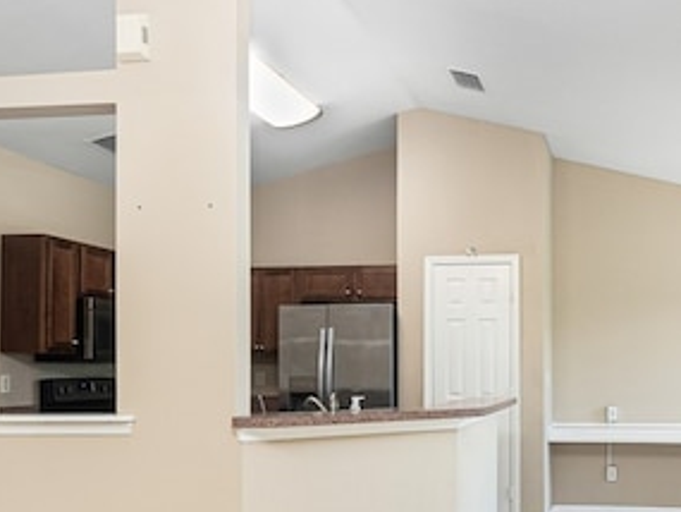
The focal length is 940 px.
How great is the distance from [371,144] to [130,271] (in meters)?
4.28

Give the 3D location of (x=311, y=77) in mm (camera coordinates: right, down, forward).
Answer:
(-169, -1108, 6118)

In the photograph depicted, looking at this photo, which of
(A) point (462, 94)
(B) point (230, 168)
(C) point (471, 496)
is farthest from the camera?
(A) point (462, 94)

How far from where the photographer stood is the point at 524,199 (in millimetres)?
6864

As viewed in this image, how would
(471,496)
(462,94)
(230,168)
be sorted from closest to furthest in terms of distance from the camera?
1. (230,168)
2. (471,496)
3. (462,94)

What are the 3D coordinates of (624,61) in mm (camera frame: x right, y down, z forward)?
(1469, -995, 4877)

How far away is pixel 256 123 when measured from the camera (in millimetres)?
6808

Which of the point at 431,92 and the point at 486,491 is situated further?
the point at 431,92

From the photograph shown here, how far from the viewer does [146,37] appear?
12.6ft

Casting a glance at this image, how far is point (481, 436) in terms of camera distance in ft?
16.3

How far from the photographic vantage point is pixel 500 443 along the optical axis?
6616 mm

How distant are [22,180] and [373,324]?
2602 mm

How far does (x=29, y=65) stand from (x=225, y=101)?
2040mm

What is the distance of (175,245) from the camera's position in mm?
3712

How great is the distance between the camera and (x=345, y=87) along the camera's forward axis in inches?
250

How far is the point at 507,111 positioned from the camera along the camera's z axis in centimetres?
646

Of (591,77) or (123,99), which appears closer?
(123,99)

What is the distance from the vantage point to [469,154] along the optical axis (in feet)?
22.9

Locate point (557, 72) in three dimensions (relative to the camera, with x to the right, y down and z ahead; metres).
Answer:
(1.23, -1.02, 5.35)

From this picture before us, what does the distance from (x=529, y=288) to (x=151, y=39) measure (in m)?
3.75

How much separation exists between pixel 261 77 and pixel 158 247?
2.59 m

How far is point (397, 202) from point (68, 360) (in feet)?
8.91

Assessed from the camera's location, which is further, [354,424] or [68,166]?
[68,166]
